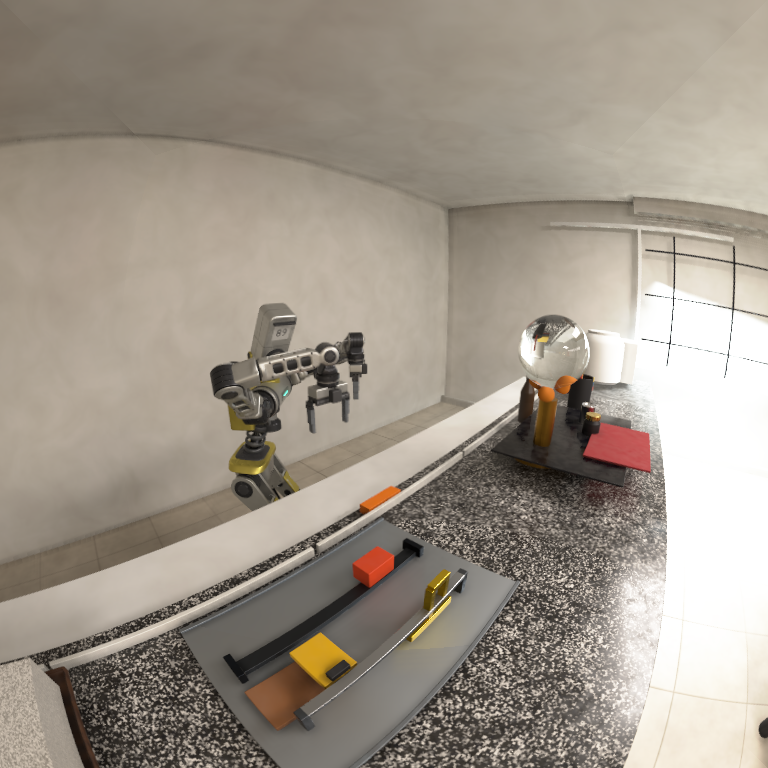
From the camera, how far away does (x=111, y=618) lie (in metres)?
0.458

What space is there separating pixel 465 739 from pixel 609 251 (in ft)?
13.719

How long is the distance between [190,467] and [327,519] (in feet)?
6.269

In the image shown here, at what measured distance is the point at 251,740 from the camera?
0.920 ft

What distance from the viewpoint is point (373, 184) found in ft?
10.427

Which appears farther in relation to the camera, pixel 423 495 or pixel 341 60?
pixel 341 60

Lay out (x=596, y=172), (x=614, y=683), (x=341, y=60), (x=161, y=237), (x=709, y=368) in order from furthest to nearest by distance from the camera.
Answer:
(x=709, y=368) → (x=596, y=172) → (x=161, y=237) → (x=341, y=60) → (x=614, y=683)

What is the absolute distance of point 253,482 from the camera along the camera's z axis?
4.151 ft

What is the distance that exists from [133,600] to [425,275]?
4.216m

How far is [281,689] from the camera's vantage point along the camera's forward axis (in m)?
0.375

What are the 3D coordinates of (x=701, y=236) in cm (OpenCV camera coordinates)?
(329.8, -153.2, 216.4)

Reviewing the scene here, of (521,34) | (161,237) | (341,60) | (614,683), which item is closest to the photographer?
(614,683)

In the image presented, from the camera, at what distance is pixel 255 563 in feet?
2.435

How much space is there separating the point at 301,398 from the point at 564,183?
3.401 m

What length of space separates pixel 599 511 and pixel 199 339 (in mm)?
2540

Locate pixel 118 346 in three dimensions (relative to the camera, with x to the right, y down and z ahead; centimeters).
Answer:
(-176.0, -24.9, 175.4)

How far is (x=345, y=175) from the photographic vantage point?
288.5 cm

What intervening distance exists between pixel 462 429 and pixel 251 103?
7.513ft

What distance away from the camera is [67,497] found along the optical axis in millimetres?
1521

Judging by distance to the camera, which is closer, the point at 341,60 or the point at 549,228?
the point at 341,60

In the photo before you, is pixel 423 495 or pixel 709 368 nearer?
pixel 423 495

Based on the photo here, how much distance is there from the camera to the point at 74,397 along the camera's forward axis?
1549 millimetres

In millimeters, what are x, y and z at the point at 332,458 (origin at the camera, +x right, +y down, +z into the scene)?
(-497, 719, 3188)
